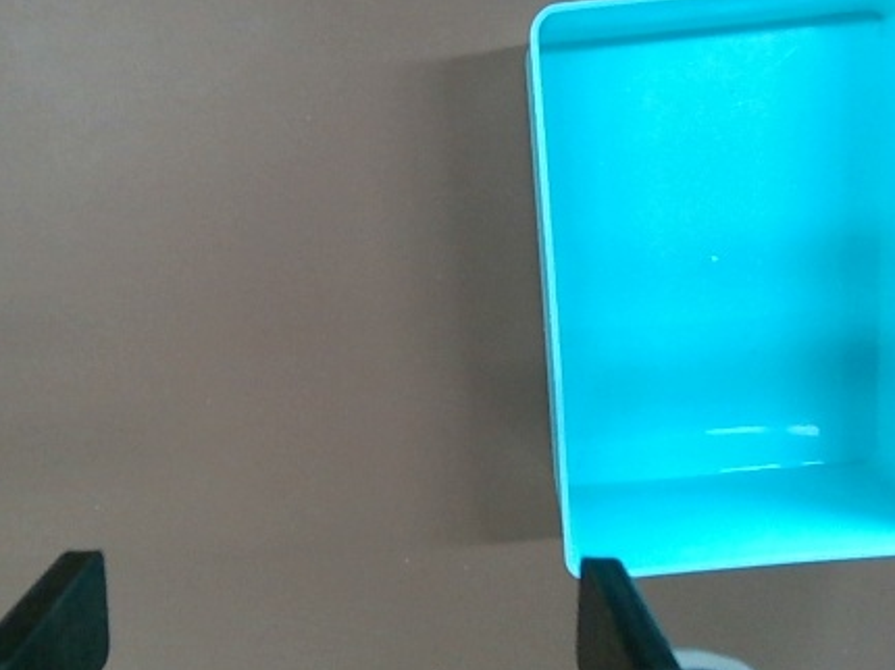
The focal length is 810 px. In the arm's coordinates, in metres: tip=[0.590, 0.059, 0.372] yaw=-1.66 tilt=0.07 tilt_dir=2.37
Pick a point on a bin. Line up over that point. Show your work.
Bin: pixel (548, 300)
Where the gripper would land: (405, 275)
Offset right in the picture ~ 0.080 m
Offset up in the picture ~ 0.001 m
Picture right, in the arm's axes = (cos(yaw), sin(yaw)) = (cos(-1.66), sin(-1.66)) = (-0.089, -0.996)
Picture up, in the arm's axes = (-sin(yaw), cos(yaw)) = (0.996, -0.089)
Move = offset right * picture right + offset up * picture up = 0.080 * (-0.089, -0.996) + 0.001 * (0.996, -0.089) = (-0.006, -0.080) m
New position = tip + move = (0.590, 0.059) + (-0.006, -0.080) = (0.584, -0.021) m
Distance to move = sqrt((-0.006)**2 + (-0.080)**2) = 0.080 m
Already lined up (within 0.02 m)? 0.080 >= 0.02, so no
